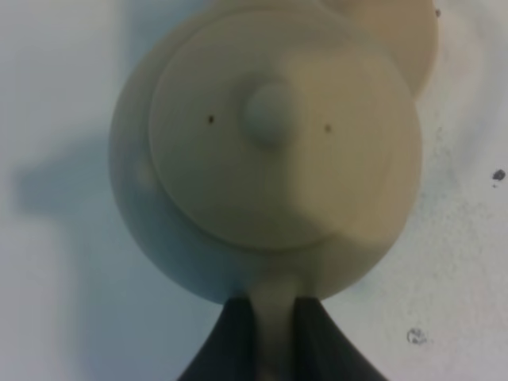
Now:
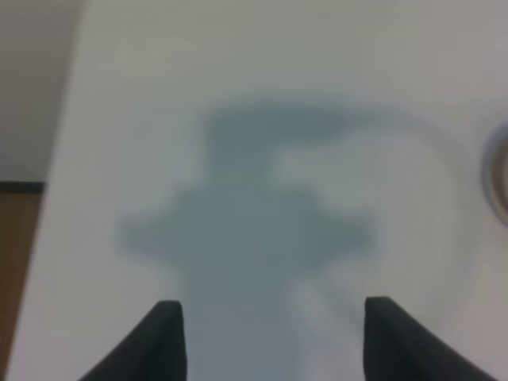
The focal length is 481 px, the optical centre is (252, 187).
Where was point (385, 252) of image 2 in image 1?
[40, 241]
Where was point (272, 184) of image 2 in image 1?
out of view
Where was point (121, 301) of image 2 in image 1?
out of view
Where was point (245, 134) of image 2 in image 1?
out of view
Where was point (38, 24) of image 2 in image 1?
out of view
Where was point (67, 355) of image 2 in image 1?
out of view
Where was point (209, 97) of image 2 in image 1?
out of view
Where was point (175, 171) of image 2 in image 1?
out of view
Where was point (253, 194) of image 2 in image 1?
out of view
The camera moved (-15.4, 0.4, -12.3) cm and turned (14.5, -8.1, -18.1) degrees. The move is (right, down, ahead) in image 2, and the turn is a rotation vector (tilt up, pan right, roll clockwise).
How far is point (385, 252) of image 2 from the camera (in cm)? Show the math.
Same point in image 1: (40, 241)
Lens distortion: small
With the camera's turn undone = (40, 241) rotated by (-14.5, 8.1, 18.1) degrees = (84, 303)
Disparity in x = 84 − 385 = -301 px
Pixels from centre = 84 − 252 = -168 px
Depth = (focal length × move right − pixels from centre × move ahead) / disparity = (481 × (-15.4) − (-168) × (-12.3)) / (-301) = (-7407.4 − 2066.4) / (-301) = -9473.8 / (-301) = 31.5 cm
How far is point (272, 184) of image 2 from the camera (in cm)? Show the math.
Same point in image 1: out of view, so can't triangulate
Estimated depth ≈ 34.5 cm
